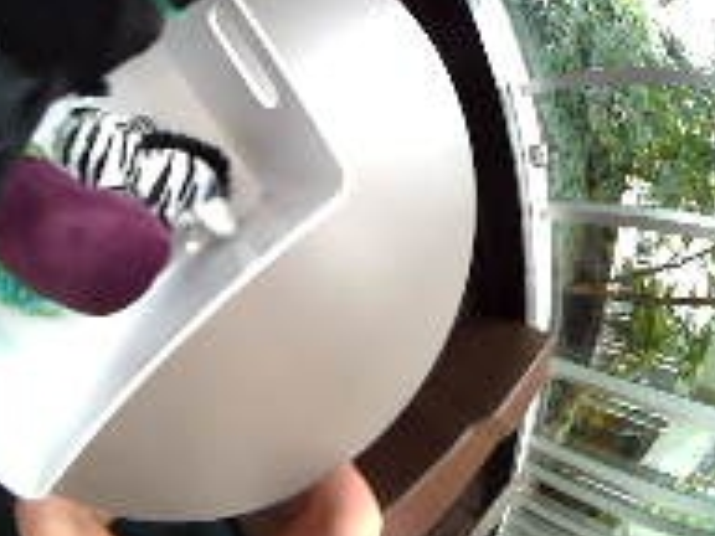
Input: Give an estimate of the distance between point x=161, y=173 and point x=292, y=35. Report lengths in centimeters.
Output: I'd say 26.0cm.
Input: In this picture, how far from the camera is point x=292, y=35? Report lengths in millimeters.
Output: It's roughly 286mm from the lens.
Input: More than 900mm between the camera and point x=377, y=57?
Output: No
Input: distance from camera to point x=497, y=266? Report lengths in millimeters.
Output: Looks like 1506mm.
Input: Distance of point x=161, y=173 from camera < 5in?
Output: No
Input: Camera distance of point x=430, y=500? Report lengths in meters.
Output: Around 0.819m.
